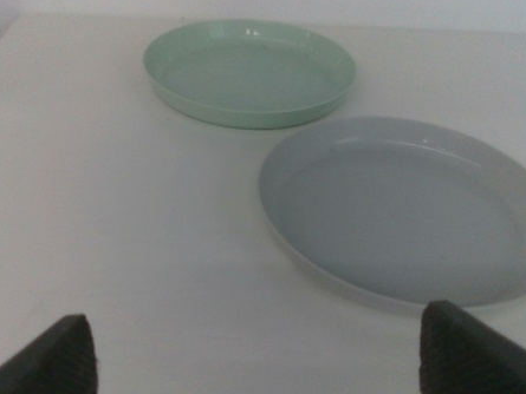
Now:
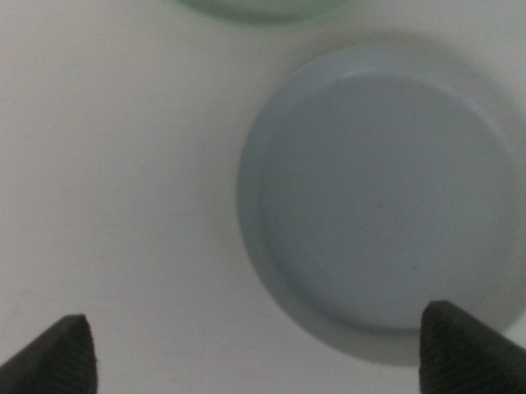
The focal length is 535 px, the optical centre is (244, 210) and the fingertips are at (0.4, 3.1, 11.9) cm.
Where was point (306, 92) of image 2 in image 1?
[305, 152]
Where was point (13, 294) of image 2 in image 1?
[39, 291]
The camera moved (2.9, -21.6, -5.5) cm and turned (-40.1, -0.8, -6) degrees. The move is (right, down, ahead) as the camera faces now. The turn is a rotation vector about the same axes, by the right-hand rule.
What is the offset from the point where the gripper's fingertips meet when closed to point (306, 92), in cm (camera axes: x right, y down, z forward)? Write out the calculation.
Match in image 1: (305, 152)
Lens distortion: small
Corrected for the turn = (305, 152) rotated by (40.1, 0.8, 6) degrees = (375, -337)
Shift in y = -337 - 92 = -429 px
Pixels from centre = -337 - 210 = -547 px
Depth = (focal length * move down - pixels from centre * move ahead) / shift = (535 * (-21.6) - (-547) * (-5.5)) / (-429) = (-11556 - 3008.5) / (-429) = -14564.5 / (-429) = 33.9 cm
Right of the camera = (x - centre x) * depth / focal length = (306 - 244) * 33.9 / 535 = 3.9 cm
Down from the camera = (y - centre y) * depth / focal length = (92 - 210) * 33.9 / 535 = -7.5 cm
From the fingertips = (right, down, depth) - fingertips = (3.9, -7.5, 33.9) - (0.4, 3.1, 11.9) = (3.5, -10.6, 22.0) cm
Would closing now pinch that exact spot? no
